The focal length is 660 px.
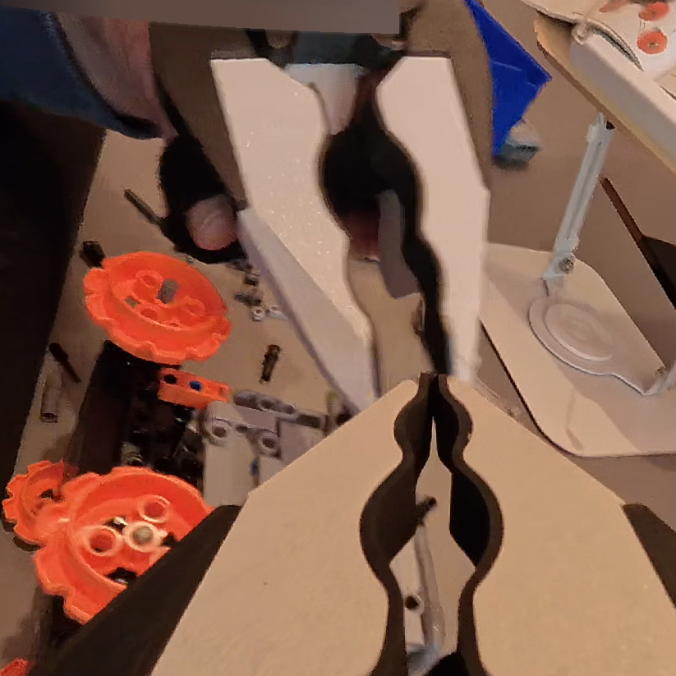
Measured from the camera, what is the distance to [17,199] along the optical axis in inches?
15.39

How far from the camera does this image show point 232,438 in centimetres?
21.5

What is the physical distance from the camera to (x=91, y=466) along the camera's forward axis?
0.20 metres

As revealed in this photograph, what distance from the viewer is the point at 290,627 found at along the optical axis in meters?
0.07

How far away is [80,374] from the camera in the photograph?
34.2 centimetres

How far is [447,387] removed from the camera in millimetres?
124

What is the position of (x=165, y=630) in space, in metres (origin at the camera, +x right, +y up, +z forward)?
(-0.019, -0.034, 0.075)

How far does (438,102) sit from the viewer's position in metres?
0.20

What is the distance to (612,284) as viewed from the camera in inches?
23.50

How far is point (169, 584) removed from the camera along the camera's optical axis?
0.08 meters
